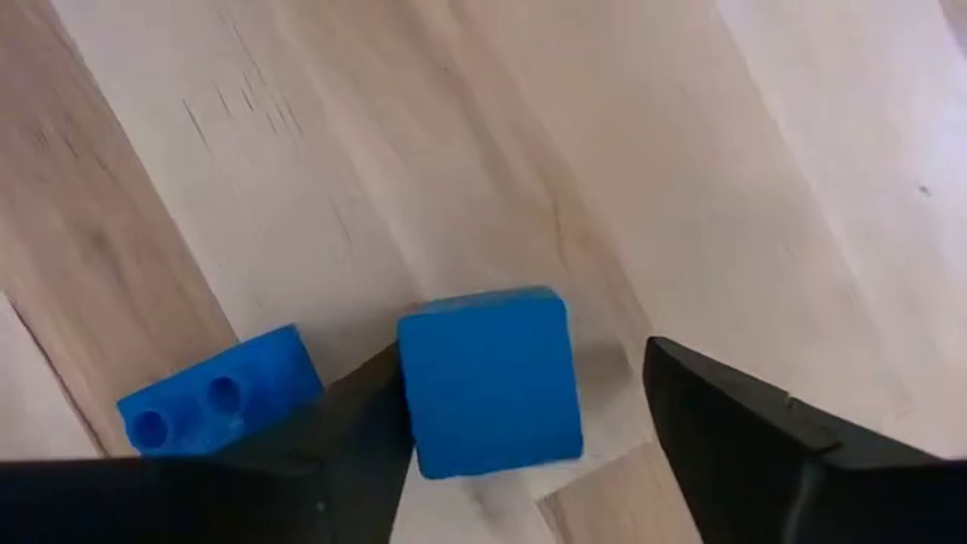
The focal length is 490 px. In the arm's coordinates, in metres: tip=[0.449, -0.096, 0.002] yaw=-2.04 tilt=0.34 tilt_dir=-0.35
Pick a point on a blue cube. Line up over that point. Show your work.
Blue cube: pixel (491, 383)
Going straight down, the gripper lands at: (541, 357)
Offset right in the image ≈ -0.010 m
Offset up in the image ≈ -0.001 m
Image right, in the arm's axes = (cos(yaw), sin(yaw)) = (cos(-2.04), sin(-2.04)) = (-0.452, -0.892)
Image up, in the arm's axes = (-sin(yaw), cos(yaw)) = (0.892, -0.452)
Move = offset right * image right + offset up * image up = -0.010 * (-0.452, -0.892) + (-0.001) * (0.892, -0.452) = (0.004, 0.009) m
New position = tip + move = (0.449, -0.096) + (0.004, 0.009) = (0.453, -0.087) m
Distance to move = sqrt(0.004^2 + 0.009^2) = 0.010 m
Lined up already (within 0.02 m)? 0.010 < 0.02, so yes
